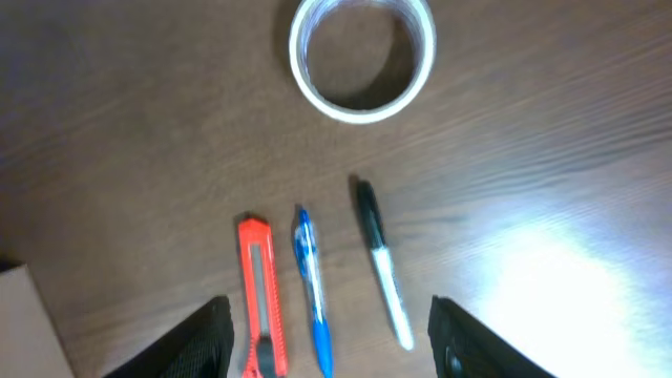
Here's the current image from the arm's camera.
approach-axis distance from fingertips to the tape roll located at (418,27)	0.167 m
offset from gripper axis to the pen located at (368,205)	right by 0.025 m; down by 0.044 m
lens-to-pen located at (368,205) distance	0.249 m
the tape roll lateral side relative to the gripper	right
